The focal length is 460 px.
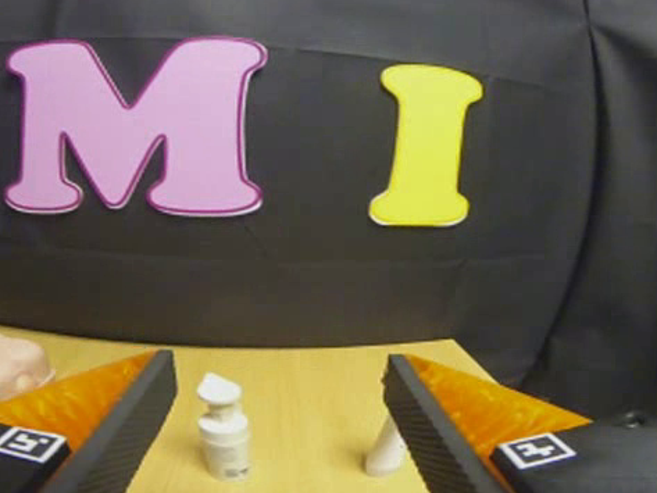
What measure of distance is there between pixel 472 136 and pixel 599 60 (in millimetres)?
407

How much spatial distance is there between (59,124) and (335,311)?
51.0 cm

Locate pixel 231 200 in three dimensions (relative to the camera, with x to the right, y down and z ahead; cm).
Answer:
(-13.0, -6.8, 58.0)

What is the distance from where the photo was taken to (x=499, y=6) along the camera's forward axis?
24.71 inches

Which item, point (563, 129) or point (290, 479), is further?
point (563, 129)

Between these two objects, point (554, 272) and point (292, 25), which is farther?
point (554, 272)

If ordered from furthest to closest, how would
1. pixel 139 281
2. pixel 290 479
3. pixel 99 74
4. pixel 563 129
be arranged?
pixel 563 129, pixel 139 281, pixel 99 74, pixel 290 479

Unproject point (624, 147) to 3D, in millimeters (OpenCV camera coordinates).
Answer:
(584, -192, 709)

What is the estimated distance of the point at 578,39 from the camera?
2.267 ft

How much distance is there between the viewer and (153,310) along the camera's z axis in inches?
24.45

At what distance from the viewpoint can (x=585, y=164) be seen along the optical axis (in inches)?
29.39

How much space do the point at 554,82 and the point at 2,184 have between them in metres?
0.937

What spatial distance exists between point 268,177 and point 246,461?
402 millimetres

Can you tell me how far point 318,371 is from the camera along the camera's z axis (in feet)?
2.151

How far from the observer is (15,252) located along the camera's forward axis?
21.24 inches

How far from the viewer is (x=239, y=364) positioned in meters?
0.654

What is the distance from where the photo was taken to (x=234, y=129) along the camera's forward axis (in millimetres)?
555

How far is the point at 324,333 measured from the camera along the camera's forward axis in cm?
70.0

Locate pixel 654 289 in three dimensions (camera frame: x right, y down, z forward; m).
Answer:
(0.603, 0.112, 0.656)

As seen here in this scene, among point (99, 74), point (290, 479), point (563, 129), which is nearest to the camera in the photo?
point (290, 479)

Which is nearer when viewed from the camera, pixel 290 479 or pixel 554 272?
pixel 290 479

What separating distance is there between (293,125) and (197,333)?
0.381m

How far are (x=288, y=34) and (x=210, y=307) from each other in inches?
18.19
